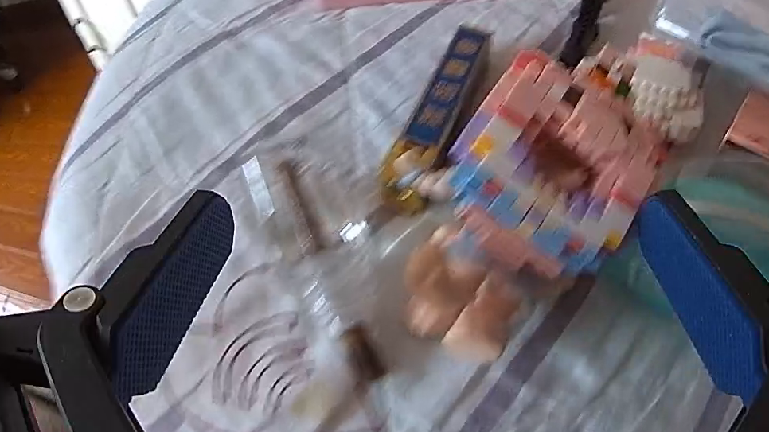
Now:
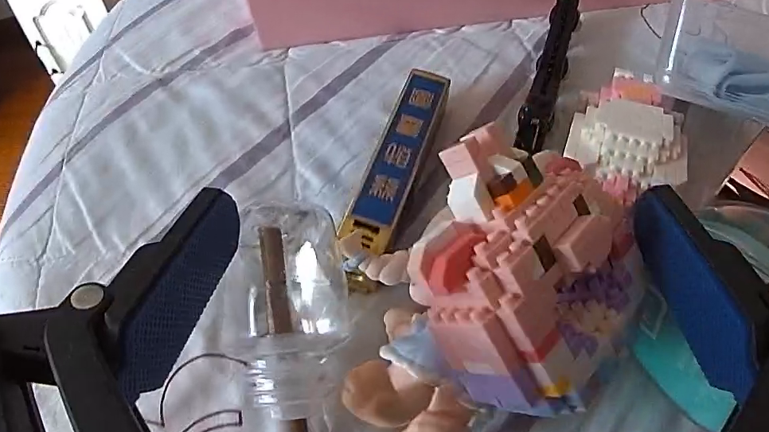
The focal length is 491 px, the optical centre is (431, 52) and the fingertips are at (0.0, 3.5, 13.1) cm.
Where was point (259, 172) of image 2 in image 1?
[320, 109]
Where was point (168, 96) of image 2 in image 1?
[234, 47]
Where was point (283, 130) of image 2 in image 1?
[343, 76]
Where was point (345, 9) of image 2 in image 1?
out of view
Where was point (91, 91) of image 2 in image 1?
[158, 43]
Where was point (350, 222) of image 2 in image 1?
[403, 142]
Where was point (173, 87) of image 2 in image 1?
[239, 39]
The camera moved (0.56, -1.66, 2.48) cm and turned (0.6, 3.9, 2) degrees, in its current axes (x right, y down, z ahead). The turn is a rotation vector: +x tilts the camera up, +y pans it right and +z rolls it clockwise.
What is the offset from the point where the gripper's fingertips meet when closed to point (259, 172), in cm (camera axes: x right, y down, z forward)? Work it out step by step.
Same point in image 1: (320, 109)
Lens distortion: too large to triangulate
Depth by eye ≈ 16.8 cm
Right of the camera ≈ -6.3 cm
Down from the camera ≈ 4.4 cm
Offset = (right, down, depth) − fingertips = (-6.3, 4.4, 16.8) − (0.0, 3.5, 13.1) = (-6.3, 0.9, 3.7) cm
Between the fingers? no
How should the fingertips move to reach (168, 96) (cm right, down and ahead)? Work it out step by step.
Same point in image 1: (234, 47)
Lens distortion: too large to triangulate
Depth by eye ≈ 19.8 cm
Right of the camera ≈ -11.8 cm
Down from the camera ≈ 2.0 cm
Offset = (right, down, depth) − fingertips = (-11.8, 2.0, 19.8) − (0.0, 3.5, 13.1) = (-11.8, -1.5, 6.7) cm
Between the fingers? no
